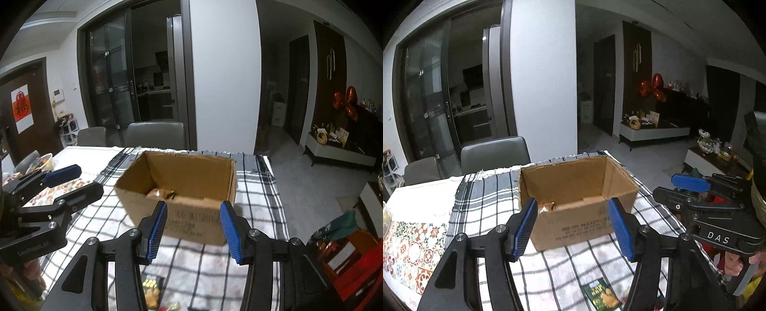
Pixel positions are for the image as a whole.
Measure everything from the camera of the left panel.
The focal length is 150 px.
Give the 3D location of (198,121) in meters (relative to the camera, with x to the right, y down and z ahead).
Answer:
(0.045, -0.421, 1.390)

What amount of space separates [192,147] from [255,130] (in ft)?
2.203

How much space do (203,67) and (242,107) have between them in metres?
0.497

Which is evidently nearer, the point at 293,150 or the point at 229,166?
the point at 229,166

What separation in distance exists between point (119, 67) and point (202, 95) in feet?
3.490

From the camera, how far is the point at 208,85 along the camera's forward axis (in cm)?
116.5

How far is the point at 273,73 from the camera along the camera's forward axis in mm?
2575

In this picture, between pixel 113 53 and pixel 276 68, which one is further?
pixel 276 68

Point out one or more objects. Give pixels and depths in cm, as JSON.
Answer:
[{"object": "snack packet", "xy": [161, 193], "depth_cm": 39.8}]

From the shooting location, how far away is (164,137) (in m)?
0.742

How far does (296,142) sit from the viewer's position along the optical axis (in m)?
2.289

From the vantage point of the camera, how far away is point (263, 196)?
0.419 meters

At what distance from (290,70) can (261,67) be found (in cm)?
228.6

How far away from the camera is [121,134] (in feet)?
5.904

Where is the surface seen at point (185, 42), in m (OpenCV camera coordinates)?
(-0.073, -1.072, 0.965)

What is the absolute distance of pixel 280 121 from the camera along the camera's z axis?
9.534ft

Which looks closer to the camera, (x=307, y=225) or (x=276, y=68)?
(x=307, y=225)

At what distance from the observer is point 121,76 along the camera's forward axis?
133.6cm
